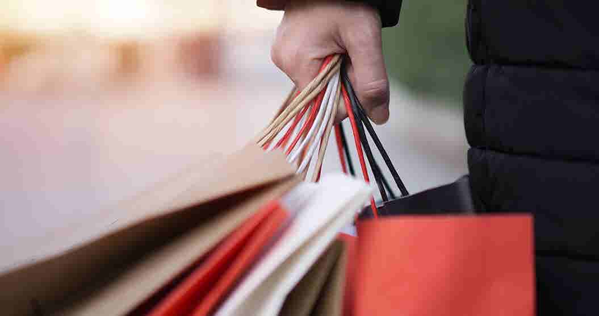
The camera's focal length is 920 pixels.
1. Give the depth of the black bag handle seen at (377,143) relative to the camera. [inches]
26.5 inches or so.
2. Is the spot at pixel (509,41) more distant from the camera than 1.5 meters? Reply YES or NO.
NO
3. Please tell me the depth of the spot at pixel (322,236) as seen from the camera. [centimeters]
Around 44.9 centimeters.
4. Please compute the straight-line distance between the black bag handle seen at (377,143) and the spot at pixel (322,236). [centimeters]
About 23.4 centimeters.
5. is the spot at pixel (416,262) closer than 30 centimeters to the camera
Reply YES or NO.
NO
